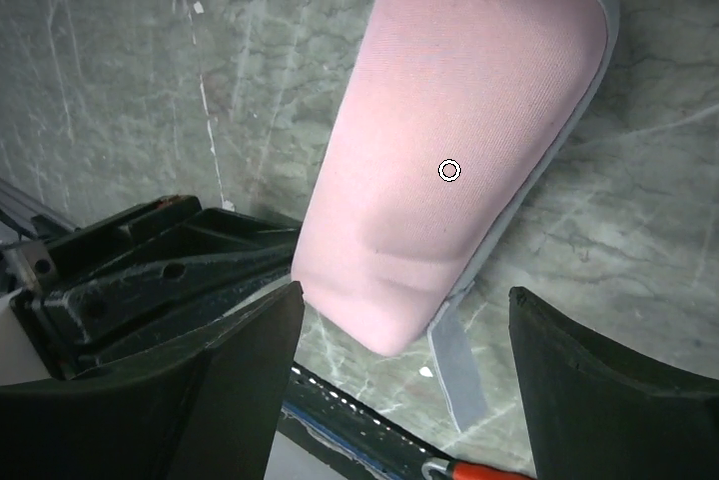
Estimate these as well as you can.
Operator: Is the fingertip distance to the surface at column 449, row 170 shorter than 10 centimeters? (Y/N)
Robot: Y
